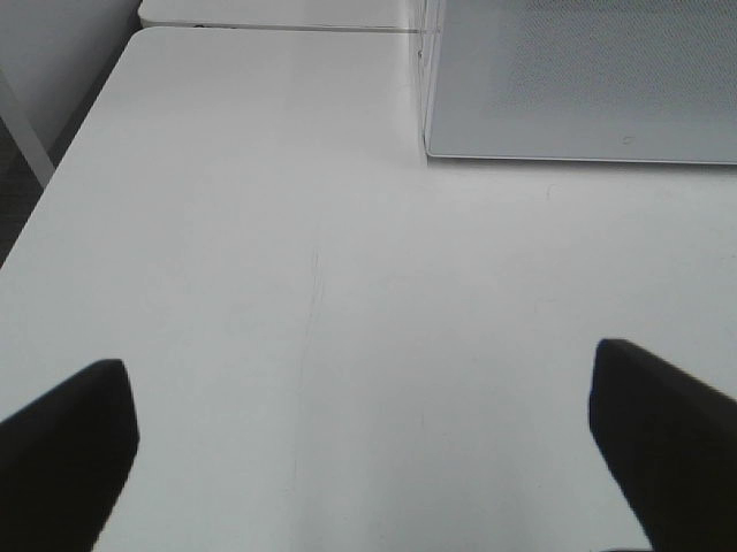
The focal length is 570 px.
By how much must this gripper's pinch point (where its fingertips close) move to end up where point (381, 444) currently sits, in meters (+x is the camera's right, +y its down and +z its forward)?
(0.010, 0.093, 0.247)

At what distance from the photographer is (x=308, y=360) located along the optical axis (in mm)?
408

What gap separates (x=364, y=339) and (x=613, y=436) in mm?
310

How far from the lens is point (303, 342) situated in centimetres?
41.8

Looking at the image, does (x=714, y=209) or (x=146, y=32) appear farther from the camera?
(x=146, y=32)

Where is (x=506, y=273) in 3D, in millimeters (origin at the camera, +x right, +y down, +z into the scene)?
(112, 18, 456)

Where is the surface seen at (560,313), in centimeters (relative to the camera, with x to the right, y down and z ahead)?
(14.7, 4.7, 43.2)

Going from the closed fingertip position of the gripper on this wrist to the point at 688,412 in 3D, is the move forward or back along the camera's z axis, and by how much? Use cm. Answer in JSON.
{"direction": "back", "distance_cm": 3.1}

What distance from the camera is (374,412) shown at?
0.382 m

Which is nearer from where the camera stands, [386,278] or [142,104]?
[386,278]

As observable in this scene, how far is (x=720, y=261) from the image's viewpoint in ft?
1.508

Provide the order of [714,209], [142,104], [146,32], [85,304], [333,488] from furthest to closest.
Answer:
[146,32]
[142,104]
[714,209]
[85,304]
[333,488]

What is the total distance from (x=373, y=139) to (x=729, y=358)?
351 mm

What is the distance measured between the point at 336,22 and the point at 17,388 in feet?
1.754

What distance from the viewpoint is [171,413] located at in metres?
0.383

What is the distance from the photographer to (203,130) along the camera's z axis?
1.897ft

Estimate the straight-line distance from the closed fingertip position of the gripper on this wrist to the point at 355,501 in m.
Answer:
0.255

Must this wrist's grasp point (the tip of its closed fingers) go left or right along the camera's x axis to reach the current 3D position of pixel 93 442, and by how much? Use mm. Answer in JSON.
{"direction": "left", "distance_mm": 49}

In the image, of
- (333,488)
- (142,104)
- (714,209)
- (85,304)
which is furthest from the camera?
(142,104)

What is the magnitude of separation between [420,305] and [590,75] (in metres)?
0.228

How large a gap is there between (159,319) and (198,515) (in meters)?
0.151

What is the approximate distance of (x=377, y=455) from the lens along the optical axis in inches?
14.29

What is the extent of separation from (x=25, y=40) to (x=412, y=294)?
0.462 m

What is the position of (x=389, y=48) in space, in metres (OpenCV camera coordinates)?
(0.028, -0.239, 0.673)

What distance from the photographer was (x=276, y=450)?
36.6 cm

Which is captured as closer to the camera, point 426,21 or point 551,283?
point 551,283

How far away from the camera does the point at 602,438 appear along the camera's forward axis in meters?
0.118
